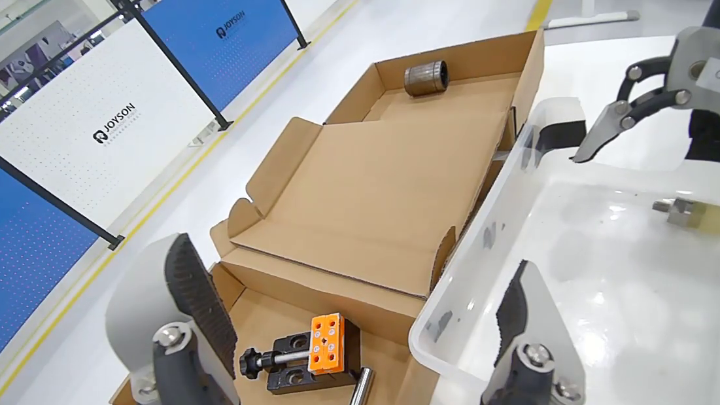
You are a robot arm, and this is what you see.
**Question:** Depth estimate for the orange block, please. Report lengths in cm.
**Answer:** 31.4 centimetres

